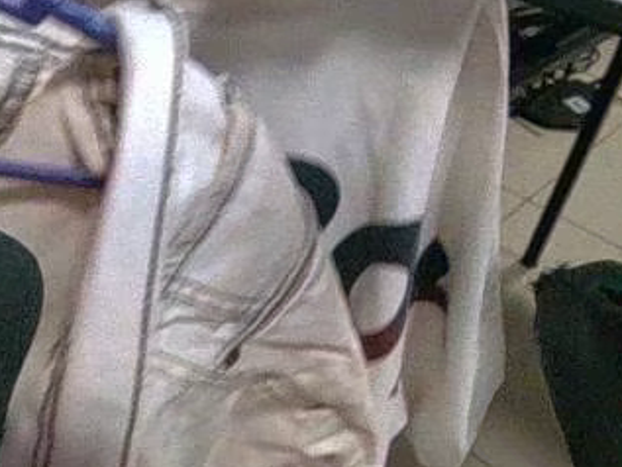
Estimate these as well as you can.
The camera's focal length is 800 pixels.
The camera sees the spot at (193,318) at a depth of 10.8 inches.
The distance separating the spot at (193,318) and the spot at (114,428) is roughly 2.0 inches.
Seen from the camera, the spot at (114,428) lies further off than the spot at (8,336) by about 5.7 inches.
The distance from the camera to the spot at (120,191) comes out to 8.7 inches.
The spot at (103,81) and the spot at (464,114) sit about 7.8 inches from each other.
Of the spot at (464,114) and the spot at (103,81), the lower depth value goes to the spot at (103,81).
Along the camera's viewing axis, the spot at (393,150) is 15.0 inches out.
